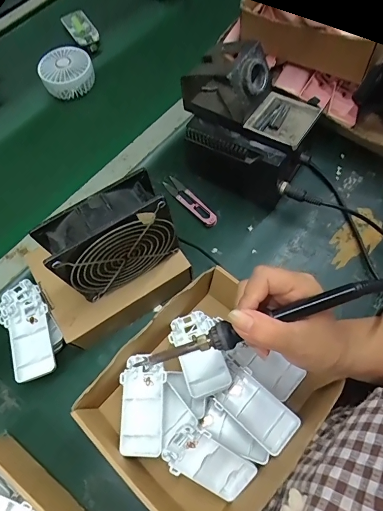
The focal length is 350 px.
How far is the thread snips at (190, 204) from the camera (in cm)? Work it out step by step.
Edges: (166, 180), (215, 225)
Real size ≈ 9.5 cm
Size in pixels = √((215 − 166)² + (225 − 180)²) = 67 px
Distance = focal length × real size ÷ size in pixels = 350 × 9.5 ÷ 67 = 49.6 cm
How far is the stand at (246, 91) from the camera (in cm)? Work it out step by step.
Edges: (203, 56), (296, 149)
Real size ≈ 16.0 cm
Size in pixels = √((296 − 203)² + (149 − 56)²) = 132 px
Distance = focal length × real size ÷ size in pixels = 350 × 16.0 ÷ 132 = 42.4 cm
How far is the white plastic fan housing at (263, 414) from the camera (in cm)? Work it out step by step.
Edges: (228, 366), (299, 427)
Real size ≈ 9.9 cm
Size in pixels = √((299 − 228)² + (427 − 366)²) = 94 px
Distance = focal length × real size ÷ size in pixels = 350 × 9.9 ÷ 94 = 36.9 cm
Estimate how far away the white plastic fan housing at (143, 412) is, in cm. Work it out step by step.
Edges: (143, 354), (139, 457)
Real size ≈ 10.6 cm
Size in pixels = √((143 − 139)² + (457 − 354)²) = 103 px
Distance = focal length × real size ÷ size in pixels = 350 × 10.6 ÷ 103 = 36.0 cm
